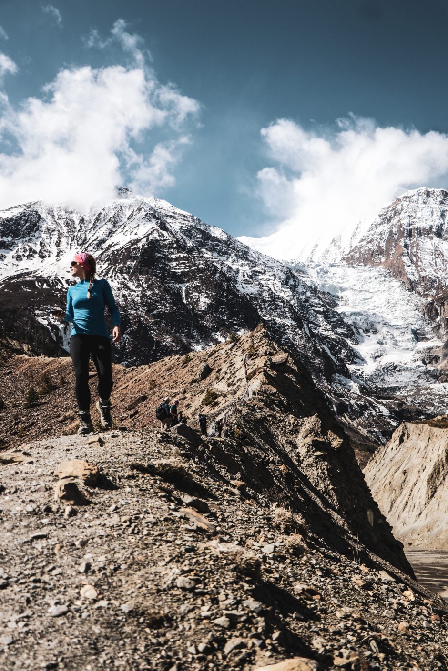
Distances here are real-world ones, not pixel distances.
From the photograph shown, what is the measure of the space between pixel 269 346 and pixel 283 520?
54.8ft

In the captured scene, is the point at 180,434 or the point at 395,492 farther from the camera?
the point at 395,492

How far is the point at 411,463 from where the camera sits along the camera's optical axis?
74375 millimetres

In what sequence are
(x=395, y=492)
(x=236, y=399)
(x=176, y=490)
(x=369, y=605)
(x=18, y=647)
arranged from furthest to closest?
1. (x=395, y=492)
2. (x=236, y=399)
3. (x=176, y=490)
4. (x=369, y=605)
5. (x=18, y=647)

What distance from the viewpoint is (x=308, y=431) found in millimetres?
17797

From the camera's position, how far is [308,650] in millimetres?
4223

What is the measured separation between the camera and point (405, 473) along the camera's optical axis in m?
73.4

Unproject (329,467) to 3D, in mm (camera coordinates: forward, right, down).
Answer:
(17016, 3934, 4951)

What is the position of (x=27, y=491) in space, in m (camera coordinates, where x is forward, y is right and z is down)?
(5.91, -2.55, 2.03)

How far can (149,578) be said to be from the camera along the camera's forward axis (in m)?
4.41

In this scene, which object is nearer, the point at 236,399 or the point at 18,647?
the point at 18,647

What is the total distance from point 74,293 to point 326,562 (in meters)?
6.23

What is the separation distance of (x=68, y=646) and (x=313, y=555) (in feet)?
13.3

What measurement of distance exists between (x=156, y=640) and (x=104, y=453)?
414 centimetres

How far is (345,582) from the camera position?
243 inches

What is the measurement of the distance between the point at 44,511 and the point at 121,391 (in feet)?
86.7

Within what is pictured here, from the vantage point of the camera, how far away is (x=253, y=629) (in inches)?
160

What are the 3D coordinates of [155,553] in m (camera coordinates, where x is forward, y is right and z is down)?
(4.85, -0.73, 2.33)

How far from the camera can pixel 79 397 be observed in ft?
28.2

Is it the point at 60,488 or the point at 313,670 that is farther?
the point at 60,488

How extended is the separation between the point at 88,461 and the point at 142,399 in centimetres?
2017

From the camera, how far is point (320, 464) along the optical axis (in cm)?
1683

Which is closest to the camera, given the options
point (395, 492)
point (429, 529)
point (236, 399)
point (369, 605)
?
point (369, 605)
